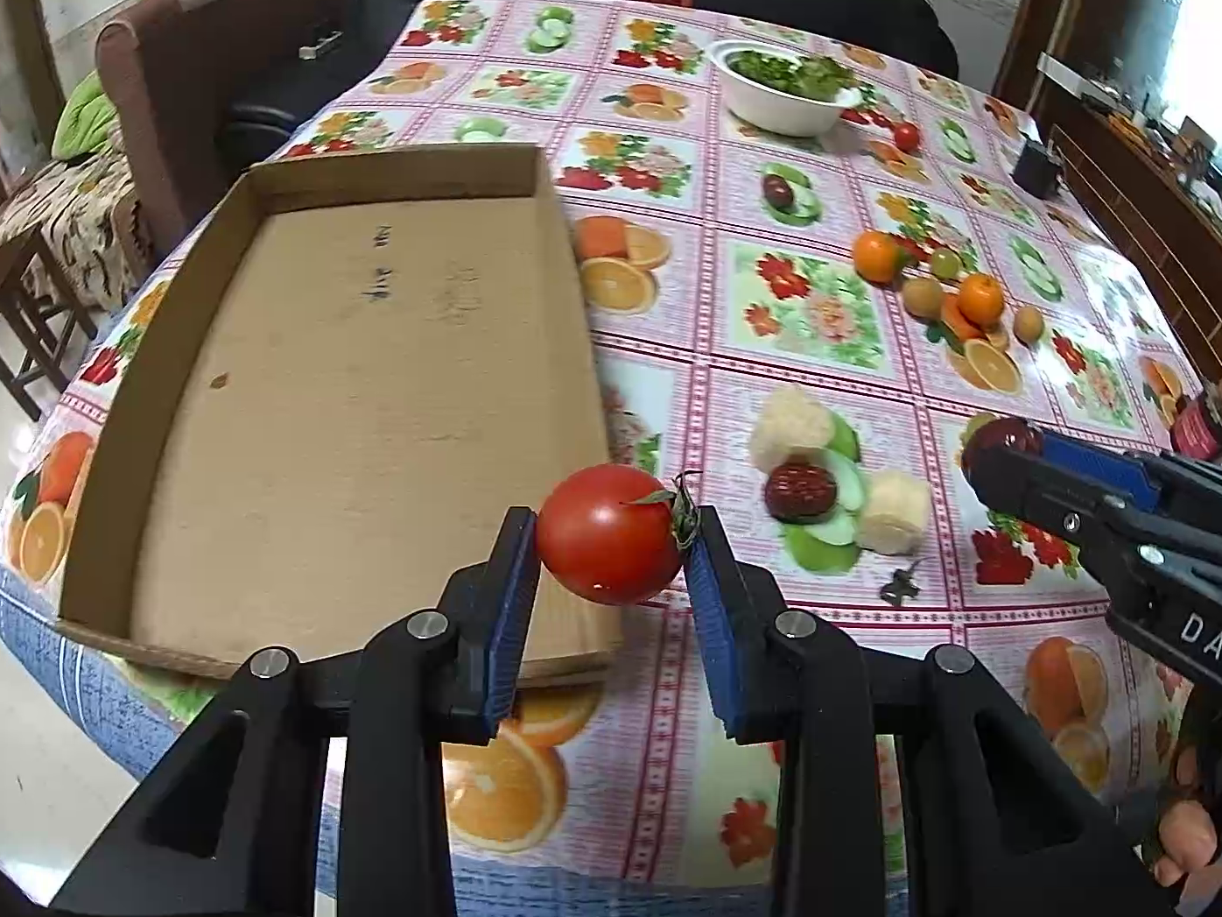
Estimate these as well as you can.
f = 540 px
Poking the red tomato at pixel [609, 549] so it drifts away from the brown date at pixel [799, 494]: right or left side, as the camera sees it? Return JSON.

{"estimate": "right"}

Which side of the brown date is the midpoint between the red tomato at pixel [609, 549] and the brown date, right or left? Return JSON.

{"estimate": "left"}

If the left and right halves of the photo were swapped, would the part of the cardboard box at pixel [361, 371] end up in the right half? Return JSON.

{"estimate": "yes"}

Were both items moved onto the same ray from the camera without changing their distances, which would be the occluder, the red tomato at pixel [609, 549] or the brown date? Return JSON.

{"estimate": "the red tomato"}

